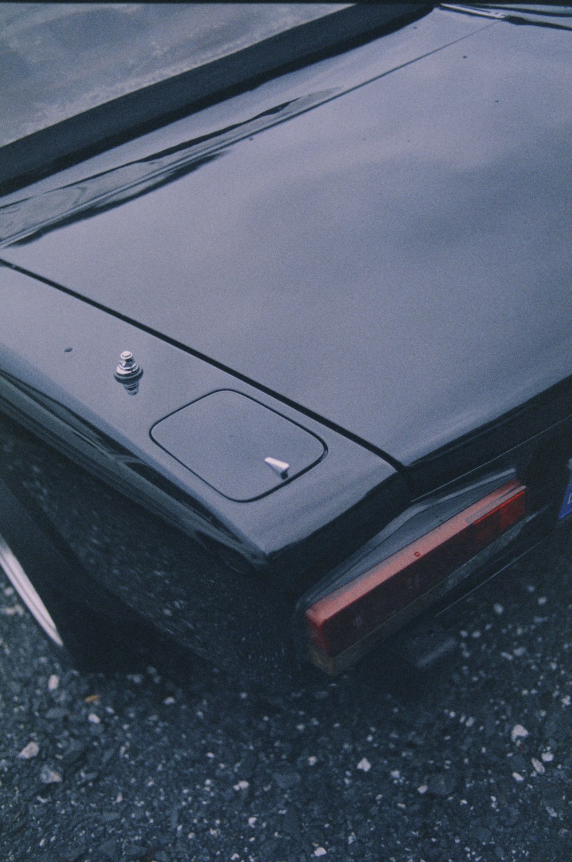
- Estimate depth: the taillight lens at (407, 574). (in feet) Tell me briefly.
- The range from the camera to the taillight lens at (407, 574) is 4.8 ft.
